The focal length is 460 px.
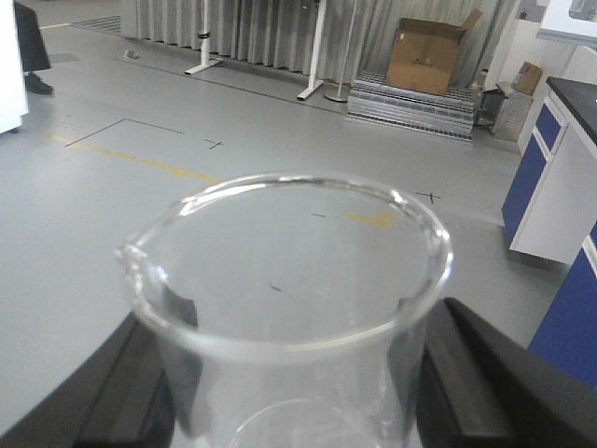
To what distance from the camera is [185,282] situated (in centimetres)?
13.0

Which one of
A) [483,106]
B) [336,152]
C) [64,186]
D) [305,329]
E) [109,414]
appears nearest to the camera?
[109,414]

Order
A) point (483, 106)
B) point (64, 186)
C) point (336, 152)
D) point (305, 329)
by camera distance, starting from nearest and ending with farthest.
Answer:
point (305, 329), point (64, 186), point (336, 152), point (483, 106)

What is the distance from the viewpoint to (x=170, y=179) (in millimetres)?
2354

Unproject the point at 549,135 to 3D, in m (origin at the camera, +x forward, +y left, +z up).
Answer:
(1.891, -1.028, 0.297)

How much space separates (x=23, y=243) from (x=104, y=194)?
0.45 meters

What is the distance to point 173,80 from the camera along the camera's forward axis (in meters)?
3.82

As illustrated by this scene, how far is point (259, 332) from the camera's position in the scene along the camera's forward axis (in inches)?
5.31

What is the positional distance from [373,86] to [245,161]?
5.226ft

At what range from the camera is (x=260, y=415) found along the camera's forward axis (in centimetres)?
9.0

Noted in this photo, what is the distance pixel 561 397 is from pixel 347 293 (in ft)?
0.20

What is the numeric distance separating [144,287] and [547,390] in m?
0.08

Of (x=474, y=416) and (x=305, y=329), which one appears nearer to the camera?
(x=474, y=416)

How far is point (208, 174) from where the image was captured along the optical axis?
246.1 cm

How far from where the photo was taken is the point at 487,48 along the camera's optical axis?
3932 mm

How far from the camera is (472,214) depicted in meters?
2.48

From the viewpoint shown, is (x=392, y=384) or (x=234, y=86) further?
(x=234, y=86)

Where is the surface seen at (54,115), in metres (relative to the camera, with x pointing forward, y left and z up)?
(2.871, 1.497, 0.577)

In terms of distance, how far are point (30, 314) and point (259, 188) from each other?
63.32 inches

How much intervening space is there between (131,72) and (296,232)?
13.582 feet

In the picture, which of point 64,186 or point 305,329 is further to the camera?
point 64,186

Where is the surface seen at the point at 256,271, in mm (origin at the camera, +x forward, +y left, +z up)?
(145, 13, -20)

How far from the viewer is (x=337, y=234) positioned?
14.1 cm
